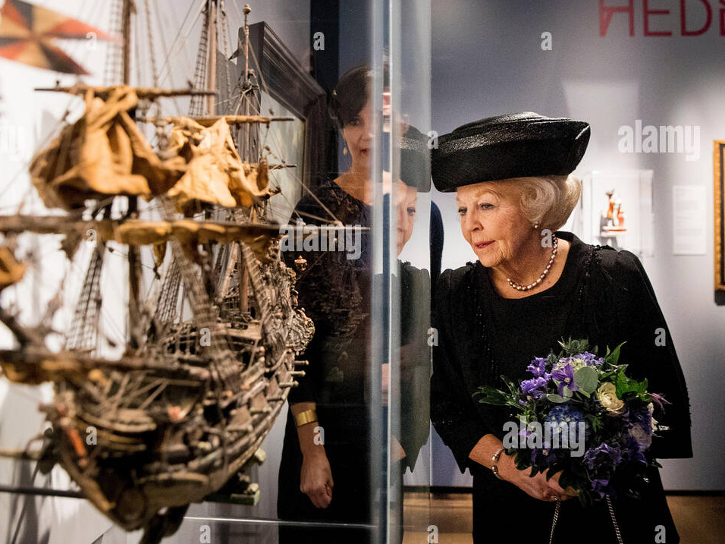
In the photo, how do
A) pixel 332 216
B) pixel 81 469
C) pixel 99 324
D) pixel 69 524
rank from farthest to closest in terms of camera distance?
1. pixel 332 216
2. pixel 69 524
3. pixel 99 324
4. pixel 81 469

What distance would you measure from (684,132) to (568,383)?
1003mm

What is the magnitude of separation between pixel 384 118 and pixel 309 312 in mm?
721

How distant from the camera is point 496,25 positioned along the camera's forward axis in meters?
2.78

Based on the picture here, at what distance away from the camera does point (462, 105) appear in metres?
2.78

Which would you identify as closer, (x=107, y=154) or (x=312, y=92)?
(x=107, y=154)

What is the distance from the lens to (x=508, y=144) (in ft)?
8.89

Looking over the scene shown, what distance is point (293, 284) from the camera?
7.90 ft

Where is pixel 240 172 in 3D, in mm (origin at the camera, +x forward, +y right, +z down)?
(1900, -322, -261)

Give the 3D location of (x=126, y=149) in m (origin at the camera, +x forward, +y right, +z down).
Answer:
(1.49, -0.49, -0.26)

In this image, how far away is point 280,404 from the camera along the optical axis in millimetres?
2055

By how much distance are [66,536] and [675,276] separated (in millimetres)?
2192

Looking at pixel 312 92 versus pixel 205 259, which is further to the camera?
pixel 312 92

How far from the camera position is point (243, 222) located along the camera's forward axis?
2076 millimetres

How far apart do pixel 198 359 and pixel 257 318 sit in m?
0.54

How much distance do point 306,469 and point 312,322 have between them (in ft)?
1.66

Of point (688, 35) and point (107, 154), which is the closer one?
point (107, 154)

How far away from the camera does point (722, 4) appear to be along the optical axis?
8.75 feet

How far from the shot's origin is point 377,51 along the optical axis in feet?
8.34

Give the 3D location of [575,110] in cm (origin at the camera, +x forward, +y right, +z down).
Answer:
(269, 77, -59)

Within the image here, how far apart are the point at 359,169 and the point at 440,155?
0.44 metres

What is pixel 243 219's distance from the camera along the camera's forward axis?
2214mm

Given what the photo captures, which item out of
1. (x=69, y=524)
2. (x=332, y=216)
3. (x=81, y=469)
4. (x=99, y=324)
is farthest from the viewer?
(x=332, y=216)
